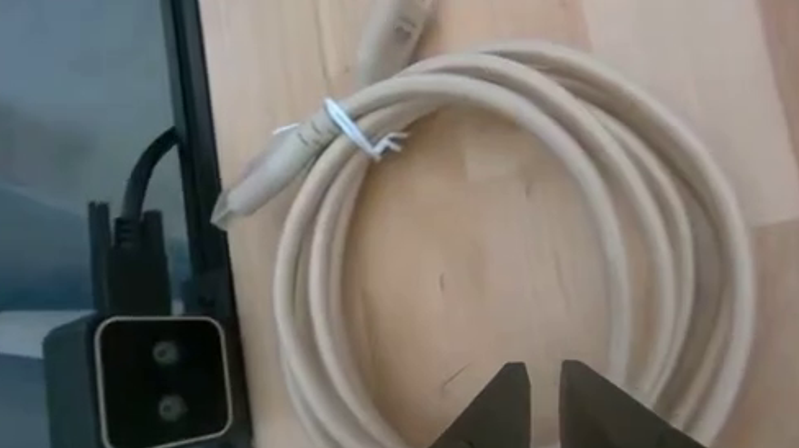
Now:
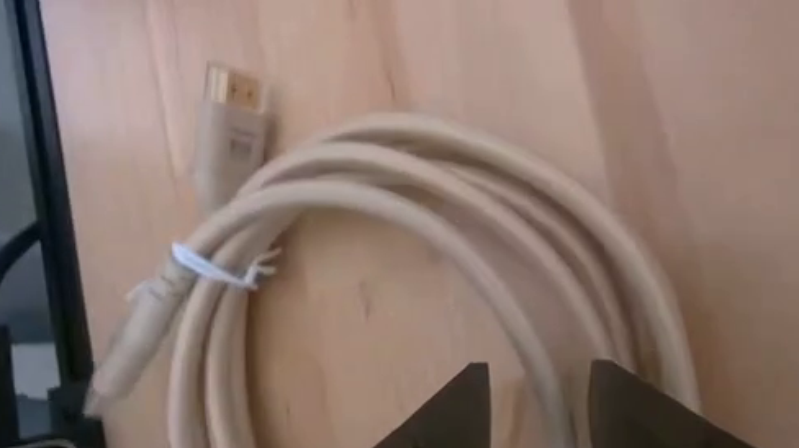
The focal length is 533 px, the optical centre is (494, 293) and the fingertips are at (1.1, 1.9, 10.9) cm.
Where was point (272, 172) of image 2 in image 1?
[435, 65]
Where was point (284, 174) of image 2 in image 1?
[445, 68]
